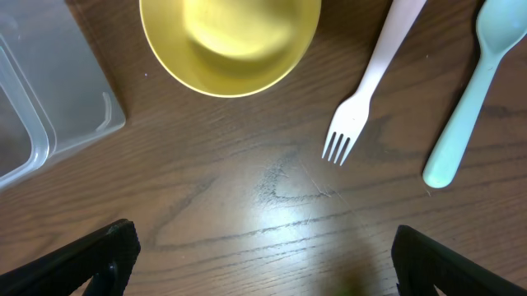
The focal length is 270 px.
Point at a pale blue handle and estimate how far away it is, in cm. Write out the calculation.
Position in the image: (441, 167)
Endpoints: (432, 187), (493, 57)
Apparent size = √((493 − 432)² + (187 − 57)²) = 144 px
True size ≈ 10.4 cm
Distance from the camera = focal length × true size / apparent size = 270 × 10.4 / 144 = 19.5 cm
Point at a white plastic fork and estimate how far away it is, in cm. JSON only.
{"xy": [350, 117], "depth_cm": 21.5}
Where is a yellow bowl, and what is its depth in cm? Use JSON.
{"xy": [229, 44], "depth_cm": 21.7}
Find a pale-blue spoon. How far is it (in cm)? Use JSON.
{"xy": [502, 17], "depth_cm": 18.1}
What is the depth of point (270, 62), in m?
0.214
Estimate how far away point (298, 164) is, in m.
0.235
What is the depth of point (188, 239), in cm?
27.0
